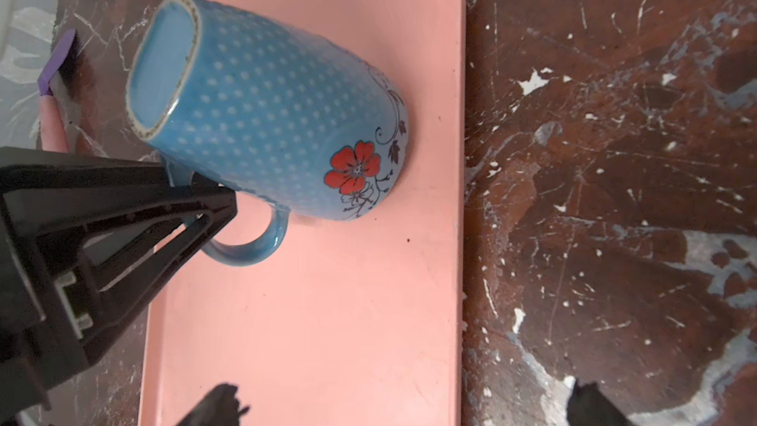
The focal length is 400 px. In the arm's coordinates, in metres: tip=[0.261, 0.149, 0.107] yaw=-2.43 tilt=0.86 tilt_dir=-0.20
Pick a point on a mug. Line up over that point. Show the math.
Mug: pixel (260, 108)
Spot straight below the gripper: (522, 332)
Gap right in the image ≈ -0.065 m
Gap up in the image ≈ 0.082 m
Image right, in the arm's axes = (cos(yaw), sin(yaw)) = (cos(-2.43), sin(-2.43)) = (-0.757, -0.653)
Image up, in the arm's axes = (-sin(yaw), cos(yaw)) = (0.653, -0.757)
Move = gap right × image right + gap up × image up = -0.065 × (-0.757, -0.653) + 0.082 × (0.653, -0.757) = (0.103, -0.020) m
Goal = tip + move = (0.261, 0.149) + (0.103, -0.020) = (0.364, 0.129) m
Length of the move = √(0.103² + (-0.020)²) = 0.105 m
Lined up before moving (within 0.02 m)? 0.105 ≥ 0.02, so no
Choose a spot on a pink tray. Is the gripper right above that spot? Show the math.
Pink tray: pixel (327, 328)
Spot straight below the gripper: (522, 332)
Gap right in the image ≈ -0.111 m
Gap up in the image ≈ -0.008 m
Image right, in the arm's axes = (cos(yaw), sin(yaw)) = (cos(-2.43), sin(-2.43)) = (-0.757, -0.653)
Image up, in the arm's axes = (-sin(yaw), cos(yaw)) = (0.653, -0.757)
Move = gap right × image right + gap up × image up = -0.111 × (-0.757, -0.653) + (-0.008) × (0.653, -0.757) = (0.079, 0.079) m
Goal = tip + move = (0.261, 0.149) + (0.079, 0.079) = (0.340, 0.228) m
Length of the move = √(0.079² + 0.079²) = 0.112 m
Lined up (within 0.02 m)? 0.112 ≥ 0.02, so no
